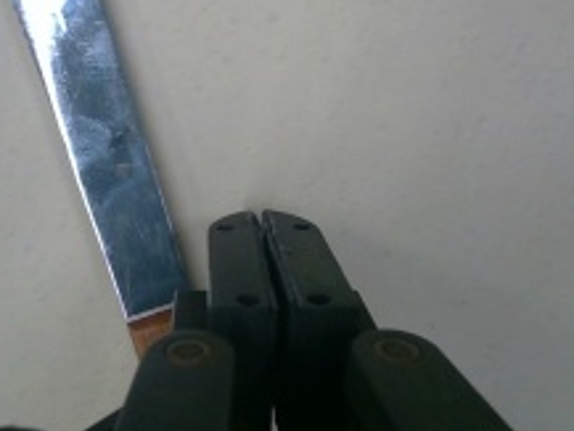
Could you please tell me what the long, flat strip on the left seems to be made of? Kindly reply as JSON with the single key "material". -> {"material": "metal"}
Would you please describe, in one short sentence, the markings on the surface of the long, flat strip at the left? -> Its shiny surface has cloudy smudges and uneven reflections.
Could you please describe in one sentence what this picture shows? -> A black gripper with its two fingers together is over a plain, pale surface, beside what looks like a knife with a shiny blade and a brown handle.
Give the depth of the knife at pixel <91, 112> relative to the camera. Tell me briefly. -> The camera sees the knife at pixel <91, 112> at a depth of 11.5 centimetres.
